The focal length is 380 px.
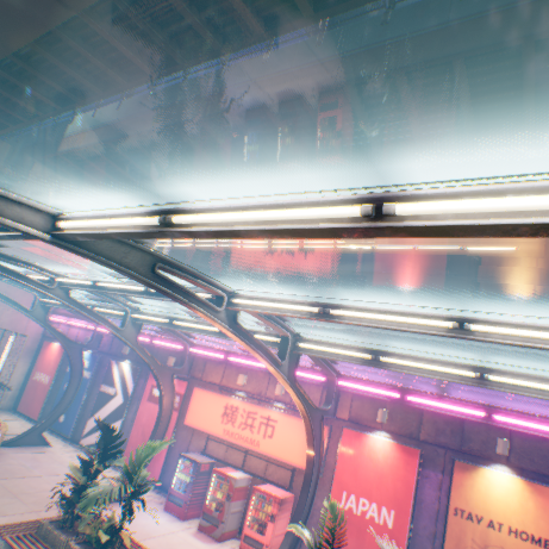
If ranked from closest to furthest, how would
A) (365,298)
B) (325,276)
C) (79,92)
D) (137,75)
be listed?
1. (137,75)
2. (79,92)
3. (365,298)
4. (325,276)

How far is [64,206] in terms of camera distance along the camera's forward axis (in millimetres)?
26896

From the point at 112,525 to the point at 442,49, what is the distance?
1526 centimetres

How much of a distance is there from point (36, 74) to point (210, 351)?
13.6 metres

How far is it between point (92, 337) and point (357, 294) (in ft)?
79.8

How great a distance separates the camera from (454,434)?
1076 cm

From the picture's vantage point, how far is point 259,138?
56.9 ft

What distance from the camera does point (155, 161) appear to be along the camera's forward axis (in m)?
21.5

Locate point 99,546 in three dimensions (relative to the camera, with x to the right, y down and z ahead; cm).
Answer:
(-406, 637, 910)

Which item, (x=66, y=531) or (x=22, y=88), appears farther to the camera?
(x=22, y=88)

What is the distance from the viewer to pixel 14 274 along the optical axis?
37.9 feet

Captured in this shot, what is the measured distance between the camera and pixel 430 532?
33.6 ft

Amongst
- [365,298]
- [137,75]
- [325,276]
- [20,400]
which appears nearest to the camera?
[137,75]

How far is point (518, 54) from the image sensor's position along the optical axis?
1036cm

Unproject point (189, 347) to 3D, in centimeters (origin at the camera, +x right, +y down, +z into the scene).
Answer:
(-358, 316, 1672)

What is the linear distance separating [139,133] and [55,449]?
51.6ft

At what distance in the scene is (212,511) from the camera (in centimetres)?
1324

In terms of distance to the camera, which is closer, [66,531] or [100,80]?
[66,531]

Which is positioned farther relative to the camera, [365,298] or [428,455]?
[365,298]

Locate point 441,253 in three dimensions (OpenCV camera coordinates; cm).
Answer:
(890, -112, 1961)

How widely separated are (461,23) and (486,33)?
99 cm

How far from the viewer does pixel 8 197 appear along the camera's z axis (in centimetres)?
503

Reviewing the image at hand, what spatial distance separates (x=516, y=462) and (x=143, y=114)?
21.1 meters
